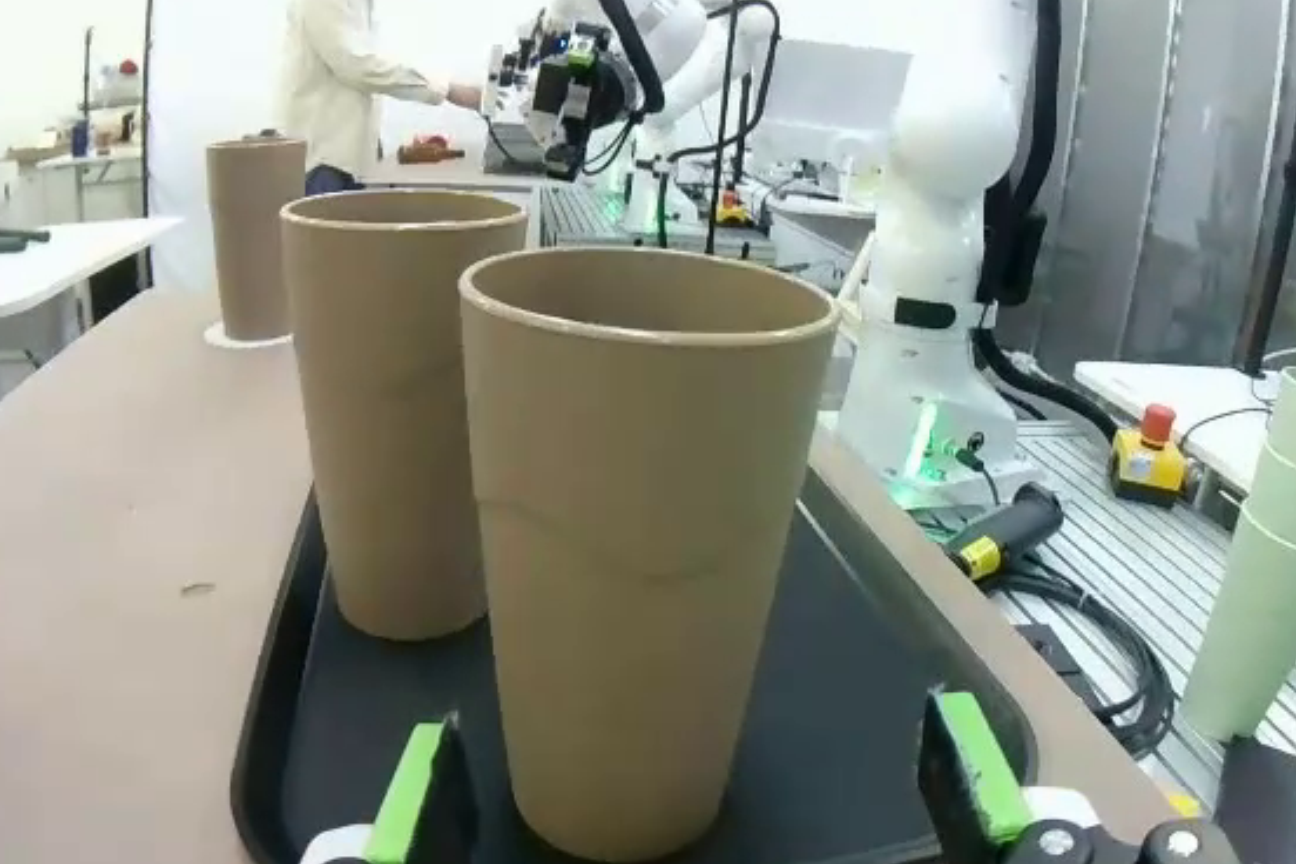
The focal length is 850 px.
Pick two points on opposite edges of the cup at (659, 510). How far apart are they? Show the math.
True size ≈ 16.7 cm
Opposite edges: (646, 248), (677, 849)
Size in the image = √((677 - 646)² + (849 - 248)²) = 602 px
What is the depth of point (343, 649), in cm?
29.1
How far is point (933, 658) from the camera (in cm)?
32.3
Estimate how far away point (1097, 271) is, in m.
2.993
